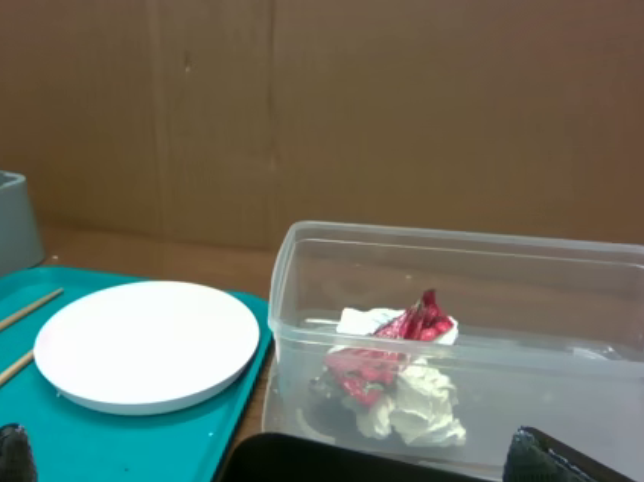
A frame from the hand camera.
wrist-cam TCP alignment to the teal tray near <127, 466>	left by 91 mm, down by 176 mm
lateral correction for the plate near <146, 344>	left by 107 mm
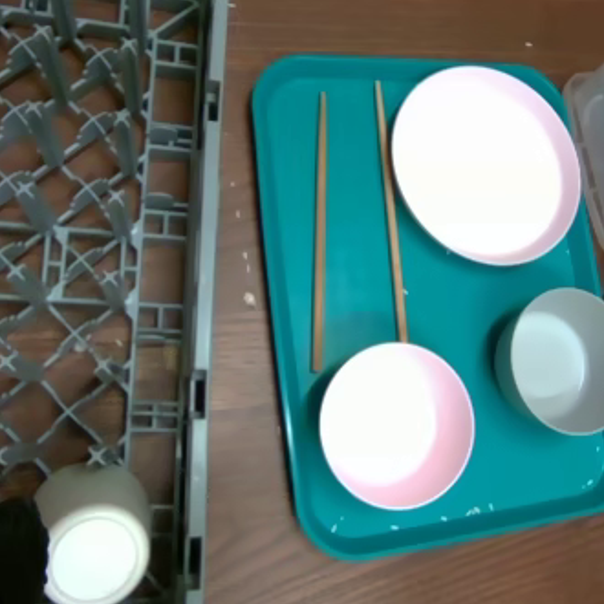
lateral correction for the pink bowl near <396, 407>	right by 50 mm
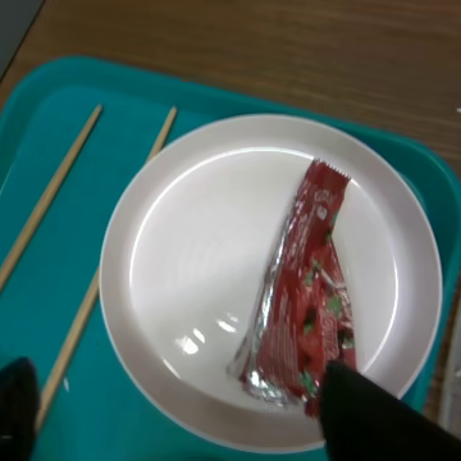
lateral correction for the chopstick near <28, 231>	left by 101 mm
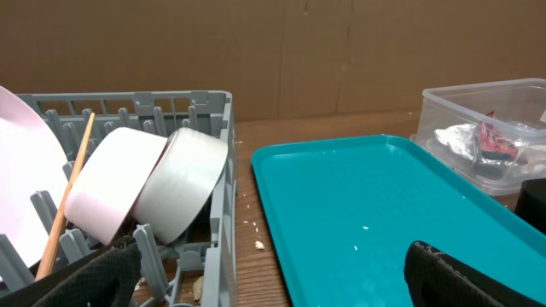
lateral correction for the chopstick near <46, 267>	left by 177 mm
